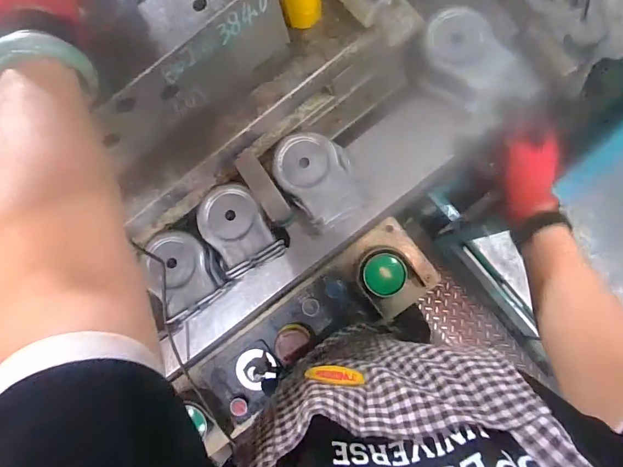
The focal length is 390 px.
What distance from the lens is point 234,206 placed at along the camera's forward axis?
567 mm

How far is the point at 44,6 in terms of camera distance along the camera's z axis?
0.999ft

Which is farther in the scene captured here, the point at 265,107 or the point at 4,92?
the point at 265,107

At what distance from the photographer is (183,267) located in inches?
22.25

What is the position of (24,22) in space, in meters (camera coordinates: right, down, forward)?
(-0.225, -0.165, 0.301)

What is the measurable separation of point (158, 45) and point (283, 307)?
0.432m

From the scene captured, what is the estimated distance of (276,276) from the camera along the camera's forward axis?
61.3cm

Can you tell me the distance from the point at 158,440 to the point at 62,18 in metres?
0.335

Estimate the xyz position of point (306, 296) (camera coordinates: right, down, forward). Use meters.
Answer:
(-0.008, 0.108, 0.657)

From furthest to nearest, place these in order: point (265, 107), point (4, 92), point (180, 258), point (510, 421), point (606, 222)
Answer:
point (606, 222) > point (180, 258) > point (265, 107) > point (4, 92) > point (510, 421)

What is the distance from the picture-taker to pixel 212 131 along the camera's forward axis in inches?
19.86

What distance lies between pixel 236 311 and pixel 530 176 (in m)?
0.455

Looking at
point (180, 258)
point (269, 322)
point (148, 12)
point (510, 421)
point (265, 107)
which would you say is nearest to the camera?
point (510, 421)

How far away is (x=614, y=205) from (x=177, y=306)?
4.406ft

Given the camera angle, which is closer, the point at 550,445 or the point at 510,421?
the point at 550,445

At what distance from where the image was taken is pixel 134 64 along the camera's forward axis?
37.2cm

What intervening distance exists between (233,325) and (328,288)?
169 mm

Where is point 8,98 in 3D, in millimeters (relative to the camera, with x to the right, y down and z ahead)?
(-217, -97, 276)

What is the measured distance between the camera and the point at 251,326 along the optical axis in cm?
65.7

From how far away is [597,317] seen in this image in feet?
1.280

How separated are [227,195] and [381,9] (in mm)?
315

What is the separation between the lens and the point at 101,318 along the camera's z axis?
23.0 centimetres
